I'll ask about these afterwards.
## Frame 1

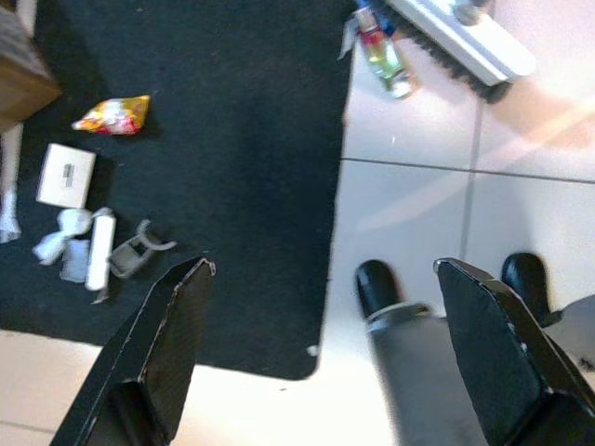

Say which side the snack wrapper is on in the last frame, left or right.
Left.
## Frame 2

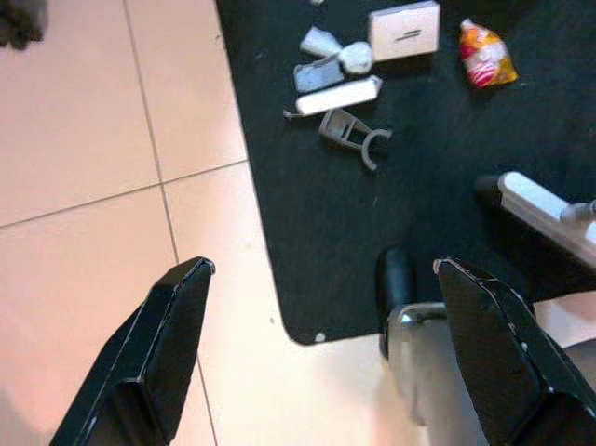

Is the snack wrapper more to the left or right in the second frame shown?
Right.
